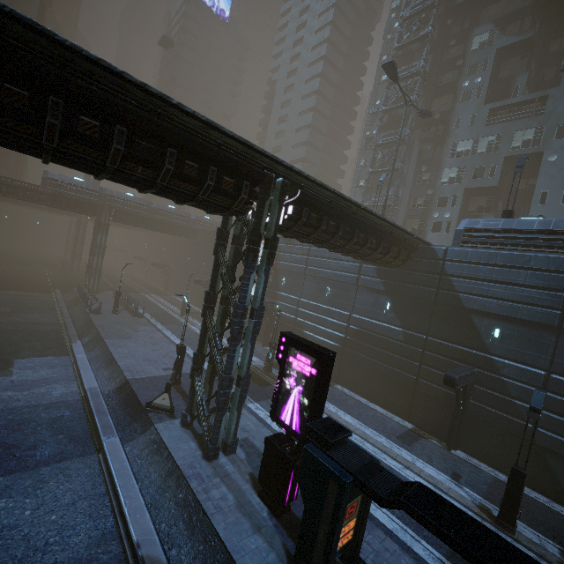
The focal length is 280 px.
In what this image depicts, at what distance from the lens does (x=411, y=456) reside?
15086 mm

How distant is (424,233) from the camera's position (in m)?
33.5

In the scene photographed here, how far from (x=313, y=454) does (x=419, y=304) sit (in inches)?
575

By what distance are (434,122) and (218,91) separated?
184 ft

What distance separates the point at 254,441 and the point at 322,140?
2065 inches

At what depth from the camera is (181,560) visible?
8.58 metres

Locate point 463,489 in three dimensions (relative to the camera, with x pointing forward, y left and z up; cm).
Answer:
(1320, -847, -971)

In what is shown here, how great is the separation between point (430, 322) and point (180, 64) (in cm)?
7480

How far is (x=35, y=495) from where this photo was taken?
9891mm

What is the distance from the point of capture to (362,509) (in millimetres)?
8234

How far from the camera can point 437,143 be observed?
110 ft

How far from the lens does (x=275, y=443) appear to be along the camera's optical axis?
10.1m

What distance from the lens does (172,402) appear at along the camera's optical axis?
14.7 m

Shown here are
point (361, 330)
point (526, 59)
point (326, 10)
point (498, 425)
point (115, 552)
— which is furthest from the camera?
point (326, 10)

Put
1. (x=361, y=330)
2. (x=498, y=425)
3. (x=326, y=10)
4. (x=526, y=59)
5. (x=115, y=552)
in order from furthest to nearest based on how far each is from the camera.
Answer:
1. (x=326, y=10)
2. (x=526, y=59)
3. (x=361, y=330)
4. (x=498, y=425)
5. (x=115, y=552)

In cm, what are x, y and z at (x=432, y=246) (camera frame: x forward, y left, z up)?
(1911, -1018, 242)

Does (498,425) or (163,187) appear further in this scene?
(498,425)

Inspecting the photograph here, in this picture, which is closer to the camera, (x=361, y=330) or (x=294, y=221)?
(x=294, y=221)

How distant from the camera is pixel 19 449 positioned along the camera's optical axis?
11.7 m

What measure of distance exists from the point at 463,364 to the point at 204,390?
49.5 ft

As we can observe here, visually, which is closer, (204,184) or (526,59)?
(204,184)

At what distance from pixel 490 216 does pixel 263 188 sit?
98.4 feet

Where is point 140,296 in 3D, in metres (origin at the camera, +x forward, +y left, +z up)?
(42.72, 21.43, -2.20)
